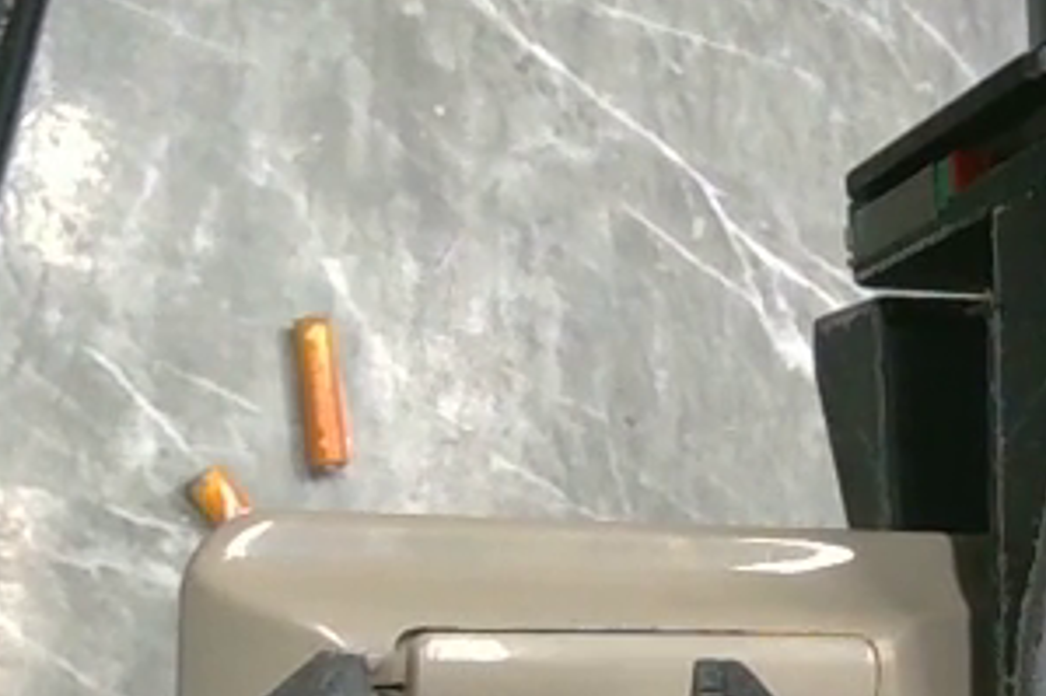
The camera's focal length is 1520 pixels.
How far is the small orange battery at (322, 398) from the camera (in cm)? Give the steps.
Physical size ≈ 4.3 cm
Endpoints: (313, 316), (330, 469)
Size in pixels = √((330 − 313)² + (469 − 316)²) = 154 px
Depth = focal length × physical size / size in pixels = 1520 × 4.3 / 154 = 42.4 cm
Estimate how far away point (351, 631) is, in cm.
15.9
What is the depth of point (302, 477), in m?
0.421
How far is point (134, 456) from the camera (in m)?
0.397
